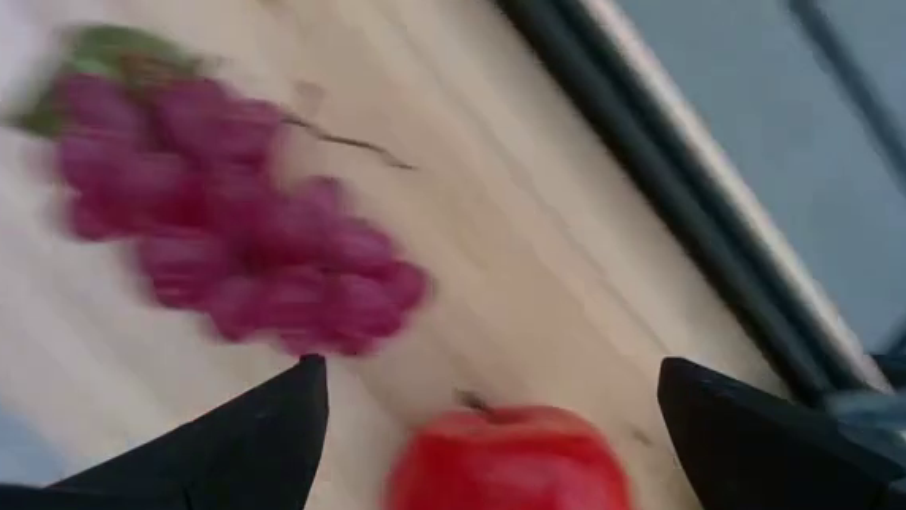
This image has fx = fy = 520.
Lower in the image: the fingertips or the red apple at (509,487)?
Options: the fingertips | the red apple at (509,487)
the red apple at (509,487)
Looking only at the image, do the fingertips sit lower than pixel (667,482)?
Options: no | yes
no
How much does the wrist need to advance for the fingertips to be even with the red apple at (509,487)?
1.7 centimetres
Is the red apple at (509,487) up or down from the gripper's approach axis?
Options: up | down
down
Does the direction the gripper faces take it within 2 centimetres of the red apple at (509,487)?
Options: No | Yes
No
